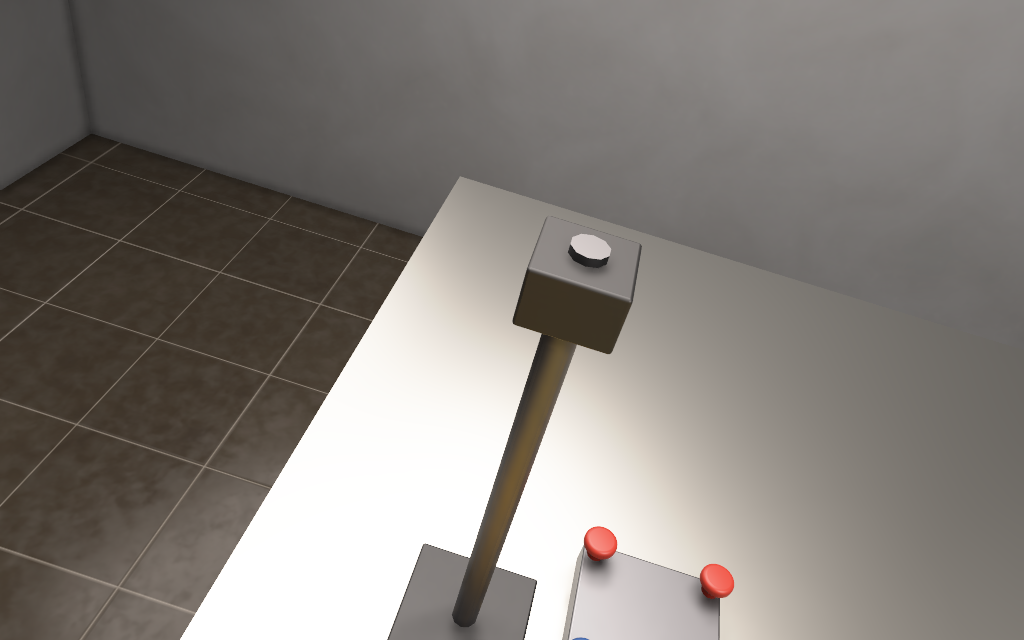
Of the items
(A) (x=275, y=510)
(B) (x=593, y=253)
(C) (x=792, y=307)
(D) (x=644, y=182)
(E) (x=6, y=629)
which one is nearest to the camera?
(B) (x=593, y=253)

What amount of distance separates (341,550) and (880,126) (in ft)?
5.905

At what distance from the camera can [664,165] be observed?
2.076 metres

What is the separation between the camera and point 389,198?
235.0 centimetres

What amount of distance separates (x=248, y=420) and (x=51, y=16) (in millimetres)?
1378

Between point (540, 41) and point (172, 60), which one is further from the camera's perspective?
point (172, 60)

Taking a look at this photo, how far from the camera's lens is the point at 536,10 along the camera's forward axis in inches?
74.73

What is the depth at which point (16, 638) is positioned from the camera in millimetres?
1285

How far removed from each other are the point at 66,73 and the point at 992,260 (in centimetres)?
274.8

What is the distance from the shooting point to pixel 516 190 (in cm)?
223.0

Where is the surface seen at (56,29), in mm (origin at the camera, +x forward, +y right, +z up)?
(2170, -1332, 849)

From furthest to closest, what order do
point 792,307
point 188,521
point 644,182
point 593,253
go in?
point 644,182 > point 188,521 > point 792,307 > point 593,253

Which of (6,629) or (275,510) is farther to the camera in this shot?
(6,629)

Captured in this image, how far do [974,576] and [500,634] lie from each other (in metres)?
0.489

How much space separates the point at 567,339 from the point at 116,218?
2.184 meters

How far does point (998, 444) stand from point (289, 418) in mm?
1412

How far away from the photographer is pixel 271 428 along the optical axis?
5.661 feet

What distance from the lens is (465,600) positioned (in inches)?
21.53

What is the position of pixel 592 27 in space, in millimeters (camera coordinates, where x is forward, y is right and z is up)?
(1893, 205, 746)

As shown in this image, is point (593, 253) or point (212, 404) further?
point (212, 404)

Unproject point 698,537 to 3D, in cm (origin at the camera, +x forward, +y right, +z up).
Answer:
(69.4, 17.5, -20.4)

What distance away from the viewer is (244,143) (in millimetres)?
2346

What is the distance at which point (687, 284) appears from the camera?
3.293 ft
